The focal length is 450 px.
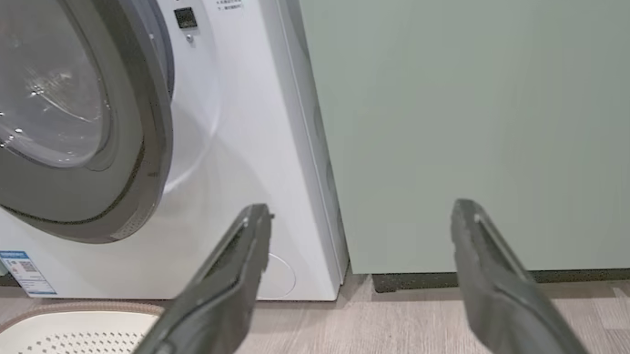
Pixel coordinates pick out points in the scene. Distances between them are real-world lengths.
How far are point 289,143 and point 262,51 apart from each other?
12.1 cm

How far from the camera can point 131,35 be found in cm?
43.5

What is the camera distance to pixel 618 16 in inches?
16.05

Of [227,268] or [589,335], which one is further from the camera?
[589,335]

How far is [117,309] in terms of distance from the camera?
0.636m

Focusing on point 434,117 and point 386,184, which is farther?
point 386,184

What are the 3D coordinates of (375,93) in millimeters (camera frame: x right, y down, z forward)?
(71, -96, 506)

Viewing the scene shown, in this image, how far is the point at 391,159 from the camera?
1.816 ft

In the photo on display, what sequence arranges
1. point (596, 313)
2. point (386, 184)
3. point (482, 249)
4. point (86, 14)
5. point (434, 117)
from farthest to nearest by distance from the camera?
point (596, 313), point (386, 184), point (434, 117), point (86, 14), point (482, 249)

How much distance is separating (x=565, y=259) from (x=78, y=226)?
0.669 m

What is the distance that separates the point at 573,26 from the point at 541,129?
0.123 metres

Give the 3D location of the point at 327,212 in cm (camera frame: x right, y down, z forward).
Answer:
(2.0, 5.3, 65.8)

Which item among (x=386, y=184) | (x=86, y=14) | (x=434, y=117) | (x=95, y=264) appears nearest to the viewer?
(x=86, y=14)

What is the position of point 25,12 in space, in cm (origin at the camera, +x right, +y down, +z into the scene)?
(-35.4, -20.2, 55.2)

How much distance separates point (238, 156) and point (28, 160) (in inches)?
11.90

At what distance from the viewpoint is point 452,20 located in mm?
441

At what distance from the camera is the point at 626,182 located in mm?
511

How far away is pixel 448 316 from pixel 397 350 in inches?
3.90

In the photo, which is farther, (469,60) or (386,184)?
(386,184)

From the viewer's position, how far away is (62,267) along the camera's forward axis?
2.669 feet

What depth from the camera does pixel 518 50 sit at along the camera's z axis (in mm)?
446

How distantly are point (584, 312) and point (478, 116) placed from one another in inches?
14.76

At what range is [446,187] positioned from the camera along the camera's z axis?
563mm
